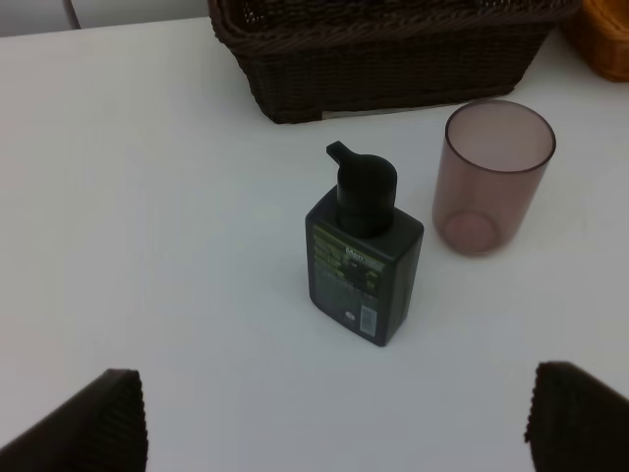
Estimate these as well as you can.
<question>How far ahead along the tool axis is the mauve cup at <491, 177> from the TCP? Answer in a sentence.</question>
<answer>Depth-wise, along the approach, the mauve cup at <491, 177> lies in front of the fingers by 24.5cm.</answer>
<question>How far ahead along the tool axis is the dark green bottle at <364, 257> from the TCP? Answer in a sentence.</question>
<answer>Depth-wise, along the approach, the dark green bottle at <364, 257> lies in front of the fingers by 19.6cm.</answer>
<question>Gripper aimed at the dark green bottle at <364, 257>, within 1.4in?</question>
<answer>no</answer>
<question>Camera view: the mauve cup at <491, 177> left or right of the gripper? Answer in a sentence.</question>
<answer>From the hand's current position, the mauve cup at <491, 177> is to the right.</answer>
